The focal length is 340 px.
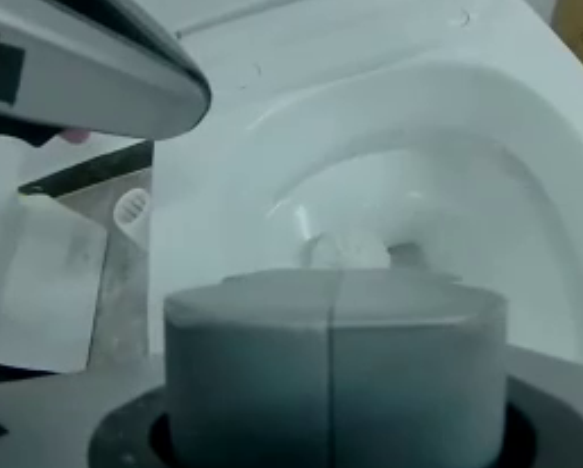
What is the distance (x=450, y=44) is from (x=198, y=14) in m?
0.229

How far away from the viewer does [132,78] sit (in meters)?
0.098

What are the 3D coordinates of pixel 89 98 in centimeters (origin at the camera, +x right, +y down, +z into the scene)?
(-6.4, -3.9, 9.6)

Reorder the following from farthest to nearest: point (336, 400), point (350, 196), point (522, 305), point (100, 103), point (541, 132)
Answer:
point (350, 196) → point (522, 305) → point (541, 132) → point (100, 103) → point (336, 400)

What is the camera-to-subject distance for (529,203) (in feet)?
0.884

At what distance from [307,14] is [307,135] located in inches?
4.39

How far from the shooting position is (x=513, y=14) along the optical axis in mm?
231

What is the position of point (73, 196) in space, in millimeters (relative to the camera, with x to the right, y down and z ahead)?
(-649, -88, 958)

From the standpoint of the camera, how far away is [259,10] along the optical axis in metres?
0.272

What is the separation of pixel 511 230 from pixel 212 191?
0.284 meters

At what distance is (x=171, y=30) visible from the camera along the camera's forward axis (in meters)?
0.281

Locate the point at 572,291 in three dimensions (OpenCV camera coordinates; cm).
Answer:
(22.0, 5.7, 22.4)

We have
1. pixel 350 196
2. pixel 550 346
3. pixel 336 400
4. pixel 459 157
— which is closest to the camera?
pixel 336 400

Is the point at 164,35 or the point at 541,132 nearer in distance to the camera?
the point at 164,35

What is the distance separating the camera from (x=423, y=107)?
29.2cm

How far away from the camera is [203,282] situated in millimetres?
229

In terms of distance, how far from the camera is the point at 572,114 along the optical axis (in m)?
0.184

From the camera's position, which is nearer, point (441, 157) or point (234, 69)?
point (234, 69)

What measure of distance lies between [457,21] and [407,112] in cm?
9.7

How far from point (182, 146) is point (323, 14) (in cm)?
17.0

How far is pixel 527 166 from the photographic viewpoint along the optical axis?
0.252m

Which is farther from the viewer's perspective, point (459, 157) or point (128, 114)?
point (459, 157)

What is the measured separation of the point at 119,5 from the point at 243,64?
0.171 meters
